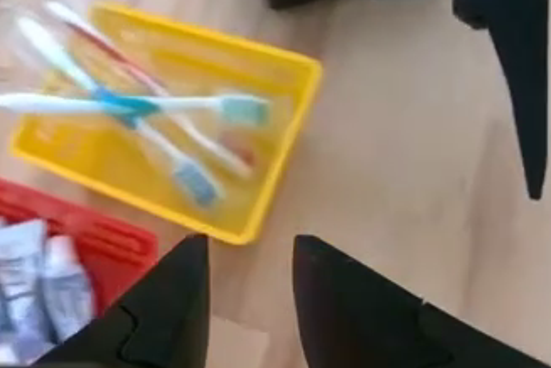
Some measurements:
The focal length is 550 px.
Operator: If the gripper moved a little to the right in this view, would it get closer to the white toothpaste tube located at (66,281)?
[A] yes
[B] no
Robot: B
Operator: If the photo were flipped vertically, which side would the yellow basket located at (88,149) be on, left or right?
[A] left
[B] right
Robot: A
